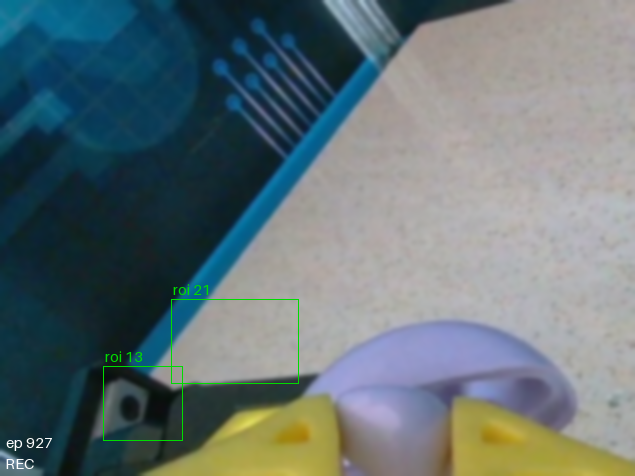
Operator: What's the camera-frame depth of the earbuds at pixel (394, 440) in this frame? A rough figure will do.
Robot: Roughly 9 cm.
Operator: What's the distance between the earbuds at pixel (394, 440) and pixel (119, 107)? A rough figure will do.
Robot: Roughly 70 cm.
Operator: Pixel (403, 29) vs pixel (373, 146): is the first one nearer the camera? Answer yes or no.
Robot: No.
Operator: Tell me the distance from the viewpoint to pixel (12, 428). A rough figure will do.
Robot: Roughly 70 cm.
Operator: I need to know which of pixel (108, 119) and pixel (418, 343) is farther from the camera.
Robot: Pixel (108, 119).
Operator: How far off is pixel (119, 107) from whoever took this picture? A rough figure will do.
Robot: Roughly 73 cm.
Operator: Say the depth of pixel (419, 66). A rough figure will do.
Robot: Roughly 75 cm.
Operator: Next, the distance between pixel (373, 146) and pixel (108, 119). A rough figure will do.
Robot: Roughly 28 cm.
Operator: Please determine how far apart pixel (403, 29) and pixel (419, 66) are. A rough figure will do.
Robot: Roughly 14 cm.
